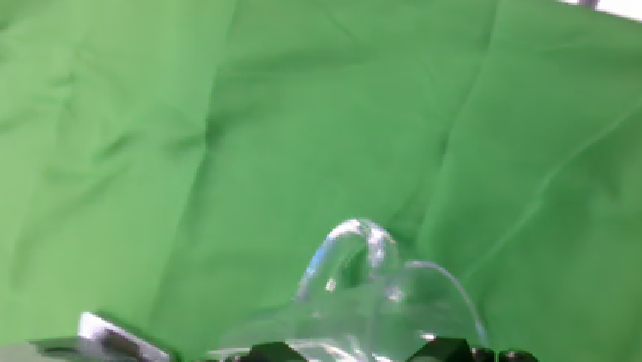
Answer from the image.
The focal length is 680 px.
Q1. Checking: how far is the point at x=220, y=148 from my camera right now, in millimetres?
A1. 476

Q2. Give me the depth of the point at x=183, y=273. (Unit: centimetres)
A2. 49.5

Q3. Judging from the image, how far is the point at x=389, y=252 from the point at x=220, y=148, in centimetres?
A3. 15.7

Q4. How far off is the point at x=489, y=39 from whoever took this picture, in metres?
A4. 0.351

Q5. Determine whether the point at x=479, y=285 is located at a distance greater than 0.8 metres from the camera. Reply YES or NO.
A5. NO.

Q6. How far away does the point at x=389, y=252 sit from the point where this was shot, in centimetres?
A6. 37.9

